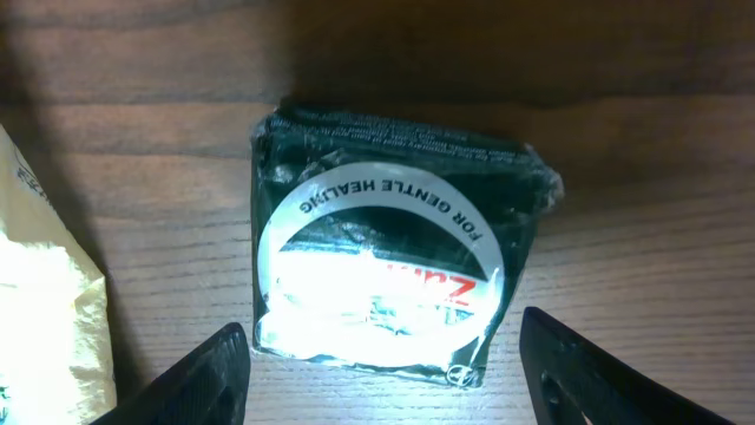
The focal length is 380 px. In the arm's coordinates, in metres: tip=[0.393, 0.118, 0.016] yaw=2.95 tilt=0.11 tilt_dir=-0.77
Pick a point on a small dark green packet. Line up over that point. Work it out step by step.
Small dark green packet: pixel (399, 204)
Going straight down, the gripper lands at: (373, 351)
Error right in the image ≈ 0.006 m
Error up in the image ≈ 0.040 m
Image right, in the arm's axes = (cos(yaw), sin(yaw)) = (cos(2.95), sin(2.95)) = (-0.982, 0.190)
Image up, in the arm's axes = (-sin(yaw), cos(yaw)) = (-0.190, -0.982)
Move = error right * image right + error up * image up = 0.006 * (-0.982, 0.190) + 0.040 * (-0.190, -0.982) = (-0.013, -0.038) m
Target = tip + move = (0.393, 0.118) + (-0.013, -0.038) = (0.380, 0.080) m
Length of the move = sqrt((-0.013)^2 + (-0.038)^2) = 0.040 m
Lined up already (within 0.02 m)? 0.040 >= 0.02, so no
